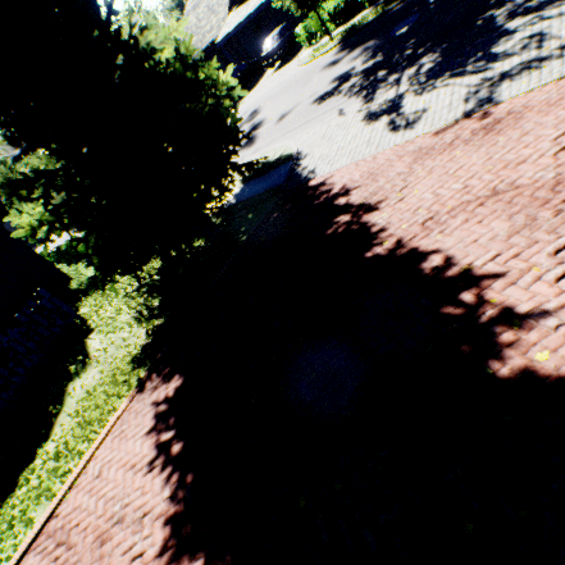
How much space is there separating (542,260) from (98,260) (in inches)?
358

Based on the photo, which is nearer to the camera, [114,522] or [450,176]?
[114,522]

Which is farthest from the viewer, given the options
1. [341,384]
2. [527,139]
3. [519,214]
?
[527,139]

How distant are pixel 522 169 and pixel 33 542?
9.11 m

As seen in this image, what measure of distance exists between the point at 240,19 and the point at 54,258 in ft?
73.8

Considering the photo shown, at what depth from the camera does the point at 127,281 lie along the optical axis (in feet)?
42.0

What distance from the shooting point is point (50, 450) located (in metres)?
8.32

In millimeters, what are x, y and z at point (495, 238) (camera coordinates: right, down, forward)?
(2697, -553, 5168)

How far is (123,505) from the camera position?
5.56 m

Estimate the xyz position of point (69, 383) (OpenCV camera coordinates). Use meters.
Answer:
(-5.00, 2.38, 9.70)

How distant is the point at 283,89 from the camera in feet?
70.7

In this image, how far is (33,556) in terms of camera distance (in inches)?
233

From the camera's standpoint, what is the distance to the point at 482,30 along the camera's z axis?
10822 mm

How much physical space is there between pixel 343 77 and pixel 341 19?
31.0ft

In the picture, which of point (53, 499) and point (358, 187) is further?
point (358, 187)

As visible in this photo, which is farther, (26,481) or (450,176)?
(26,481)

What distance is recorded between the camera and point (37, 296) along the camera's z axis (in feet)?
34.8

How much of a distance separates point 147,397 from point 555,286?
646 cm

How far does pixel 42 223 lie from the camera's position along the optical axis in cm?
928

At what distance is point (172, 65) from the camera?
859 cm

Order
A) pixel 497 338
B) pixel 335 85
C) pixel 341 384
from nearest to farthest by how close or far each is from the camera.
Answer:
pixel 497 338 < pixel 341 384 < pixel 335 85

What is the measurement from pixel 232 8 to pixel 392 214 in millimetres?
34761

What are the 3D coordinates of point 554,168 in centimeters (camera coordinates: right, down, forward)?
(370, -156, 555)
